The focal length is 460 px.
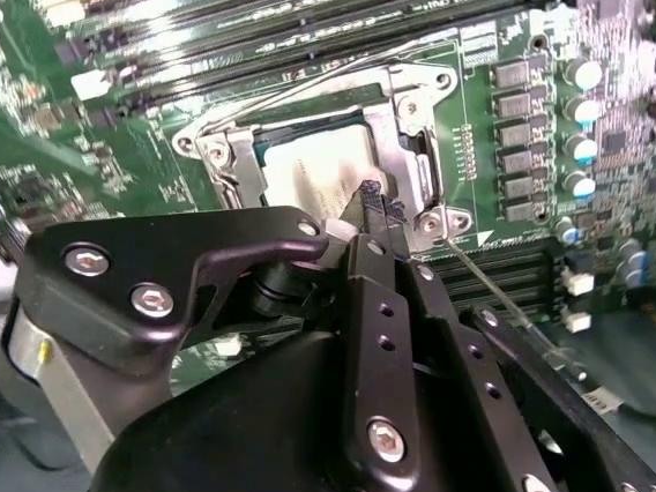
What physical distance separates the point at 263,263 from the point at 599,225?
145mm

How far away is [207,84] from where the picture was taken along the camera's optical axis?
0.509ft

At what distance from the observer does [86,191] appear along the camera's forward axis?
181 millimetres

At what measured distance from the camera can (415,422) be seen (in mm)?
67

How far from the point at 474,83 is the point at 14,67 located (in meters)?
0.16

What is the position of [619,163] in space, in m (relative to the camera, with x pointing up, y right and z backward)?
(0.031, 0.109, -0.167)

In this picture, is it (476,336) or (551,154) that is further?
(551,154)

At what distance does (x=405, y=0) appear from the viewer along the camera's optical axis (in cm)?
14.0

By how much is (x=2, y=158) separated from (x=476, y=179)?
180 millimetres

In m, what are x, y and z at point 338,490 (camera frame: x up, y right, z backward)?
(-0.032, 0.001, -0.060)

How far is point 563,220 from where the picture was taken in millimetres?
180

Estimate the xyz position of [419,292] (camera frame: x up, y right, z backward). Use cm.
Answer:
(-1.1, 2.2, -11.0)

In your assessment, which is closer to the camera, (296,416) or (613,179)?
(296,416)

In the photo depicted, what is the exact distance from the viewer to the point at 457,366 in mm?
86

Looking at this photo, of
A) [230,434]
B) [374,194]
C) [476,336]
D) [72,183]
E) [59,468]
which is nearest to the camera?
[230,434]

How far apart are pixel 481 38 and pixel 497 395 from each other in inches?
4.54

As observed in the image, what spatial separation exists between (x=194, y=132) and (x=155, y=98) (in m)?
0.02

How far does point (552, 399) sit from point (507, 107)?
0.10m

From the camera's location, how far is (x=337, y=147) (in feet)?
0.52

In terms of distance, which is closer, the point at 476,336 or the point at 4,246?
the point at 476,336

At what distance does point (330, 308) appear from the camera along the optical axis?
108 millimetres

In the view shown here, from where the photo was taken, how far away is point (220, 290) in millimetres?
97

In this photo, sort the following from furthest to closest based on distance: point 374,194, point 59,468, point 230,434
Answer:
1. point 59,468
2. point 374,194
3. point 230,434
